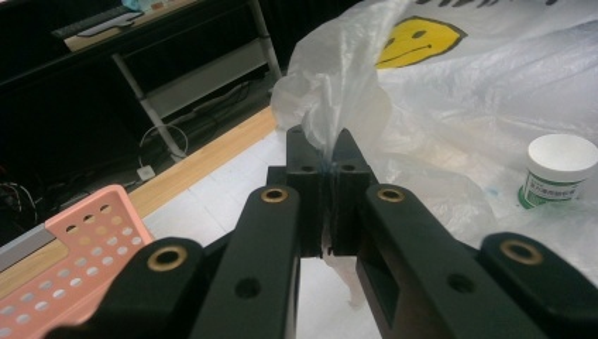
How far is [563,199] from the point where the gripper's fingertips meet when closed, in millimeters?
230

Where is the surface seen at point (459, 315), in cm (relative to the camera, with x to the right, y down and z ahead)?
(2.4, 2.2, 4.7)

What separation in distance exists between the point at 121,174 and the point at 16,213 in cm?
45.1

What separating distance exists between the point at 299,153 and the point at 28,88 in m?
0.99

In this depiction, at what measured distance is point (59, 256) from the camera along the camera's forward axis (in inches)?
13.17

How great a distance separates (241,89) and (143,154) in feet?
2.41

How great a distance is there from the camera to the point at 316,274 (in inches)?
10.10

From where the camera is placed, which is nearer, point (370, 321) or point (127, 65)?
point (370, 321)

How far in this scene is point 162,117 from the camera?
5.314 ft

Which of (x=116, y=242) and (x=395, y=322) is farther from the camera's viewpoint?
(x=116, y=242)

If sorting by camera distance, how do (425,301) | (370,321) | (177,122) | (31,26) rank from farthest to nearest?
(177,122) → (31,26) → (370,321) → (425,301)

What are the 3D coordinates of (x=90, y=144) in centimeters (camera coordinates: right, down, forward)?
(-105.9, -12.8, 154.3)

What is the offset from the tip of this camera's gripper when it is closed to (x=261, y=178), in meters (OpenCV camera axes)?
(-0.050, 0.015, 0.258)

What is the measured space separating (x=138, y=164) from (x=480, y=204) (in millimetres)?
1703

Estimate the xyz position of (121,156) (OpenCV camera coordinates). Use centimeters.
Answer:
(-94.7, -7.5, 162.4)

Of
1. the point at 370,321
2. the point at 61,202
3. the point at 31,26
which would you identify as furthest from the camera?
the point at 61,202

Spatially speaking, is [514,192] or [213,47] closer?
[514,192]

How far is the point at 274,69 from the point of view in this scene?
5.965 feet

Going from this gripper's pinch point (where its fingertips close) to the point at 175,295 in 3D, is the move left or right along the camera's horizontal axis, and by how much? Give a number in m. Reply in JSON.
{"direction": "left", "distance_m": 0.026}

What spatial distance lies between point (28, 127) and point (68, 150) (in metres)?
0.18

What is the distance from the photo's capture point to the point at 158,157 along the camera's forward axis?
1660 millimetres

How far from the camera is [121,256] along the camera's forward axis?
0.29 meters

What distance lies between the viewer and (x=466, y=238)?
0.754ft

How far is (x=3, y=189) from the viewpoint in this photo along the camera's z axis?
1368mm

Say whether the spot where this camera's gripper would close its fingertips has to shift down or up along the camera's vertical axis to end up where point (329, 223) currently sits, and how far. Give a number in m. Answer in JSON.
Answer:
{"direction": "down", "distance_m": 0.021}

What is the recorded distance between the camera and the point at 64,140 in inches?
58.74
